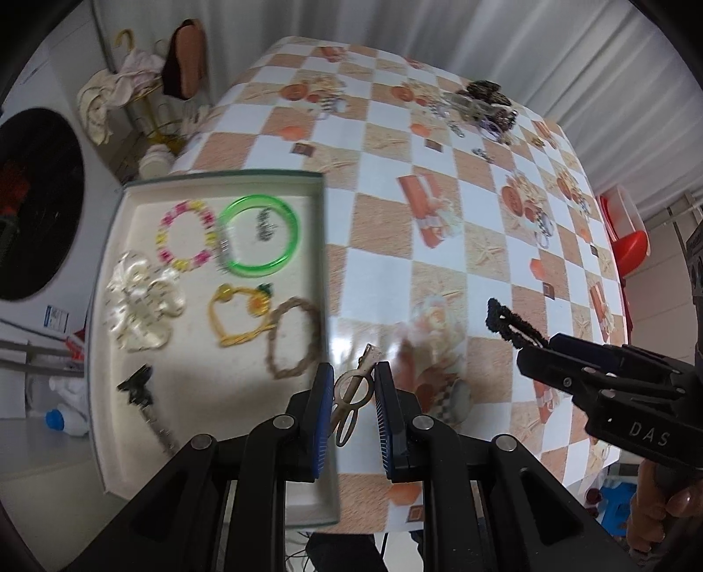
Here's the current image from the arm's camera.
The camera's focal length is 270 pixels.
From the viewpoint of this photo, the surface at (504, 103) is 339 mm away.
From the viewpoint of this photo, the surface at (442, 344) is 242 mm away.
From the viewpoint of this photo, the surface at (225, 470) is 62 mm away.
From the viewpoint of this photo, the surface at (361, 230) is 257 mm away.
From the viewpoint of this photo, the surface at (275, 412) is 194 mm away.
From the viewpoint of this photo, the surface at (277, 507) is 49 mm away.
